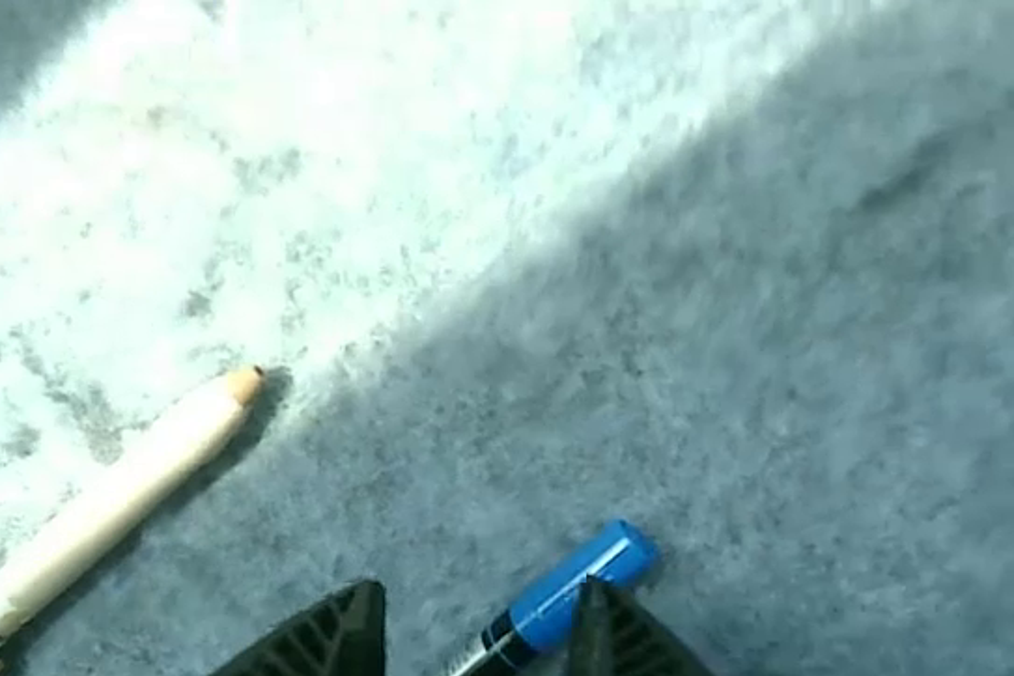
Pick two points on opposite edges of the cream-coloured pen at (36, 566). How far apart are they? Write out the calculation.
Physical span ≈ 1.2 cm
Opposite edges: (18, 547), (63, 593)
Span in pixels = √((63 − 18)² + (593 − 547)²) = 64 px
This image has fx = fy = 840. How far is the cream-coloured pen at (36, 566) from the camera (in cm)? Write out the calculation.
Distance from the camera = focal length × physical span ÷ span in pixels = 840 × 1.2 ÷ 64 = 15.8 cm
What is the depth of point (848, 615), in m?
0.141
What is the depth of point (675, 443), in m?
0.140
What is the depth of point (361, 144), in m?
0.137
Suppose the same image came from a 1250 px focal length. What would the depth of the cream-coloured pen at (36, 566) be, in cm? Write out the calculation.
Distance from the camera = focal length × physical span ÷ span in pixels = 1250 × 1.2 ÷ 64 = 23.4 cm
